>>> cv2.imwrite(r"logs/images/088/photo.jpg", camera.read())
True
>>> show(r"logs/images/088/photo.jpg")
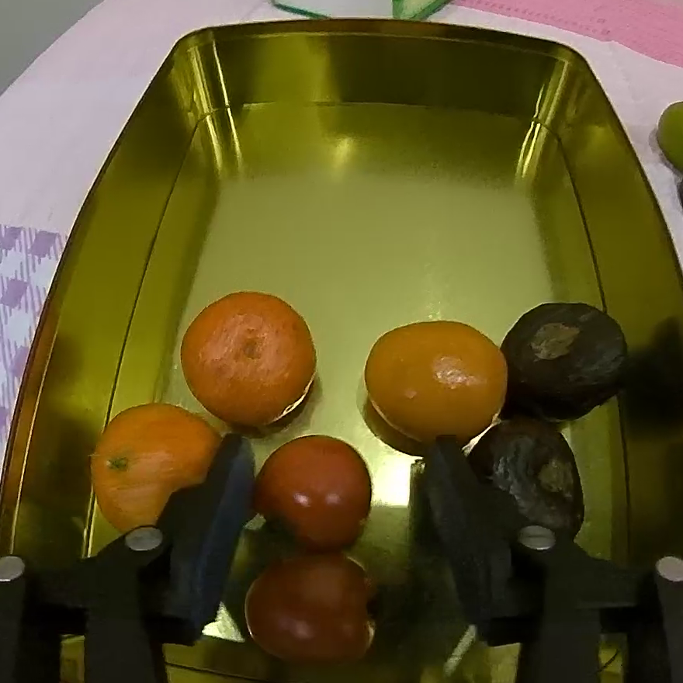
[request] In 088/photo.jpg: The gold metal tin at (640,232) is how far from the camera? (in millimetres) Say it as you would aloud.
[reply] One hundred thirty-two millimetres
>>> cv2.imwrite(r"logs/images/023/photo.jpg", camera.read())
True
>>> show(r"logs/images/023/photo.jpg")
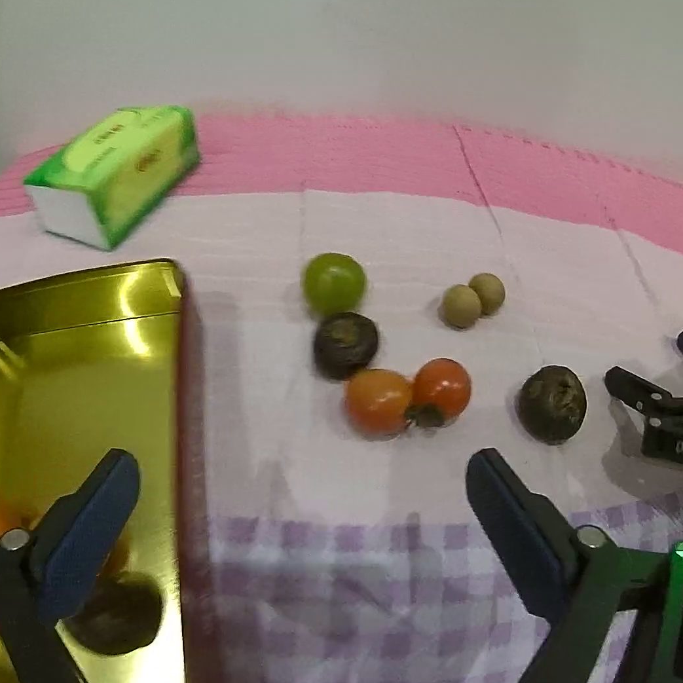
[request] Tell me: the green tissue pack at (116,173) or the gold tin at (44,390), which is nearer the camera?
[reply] The gold tin
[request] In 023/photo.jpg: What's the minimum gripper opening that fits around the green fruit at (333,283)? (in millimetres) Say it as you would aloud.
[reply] Thirty-seven millimetres
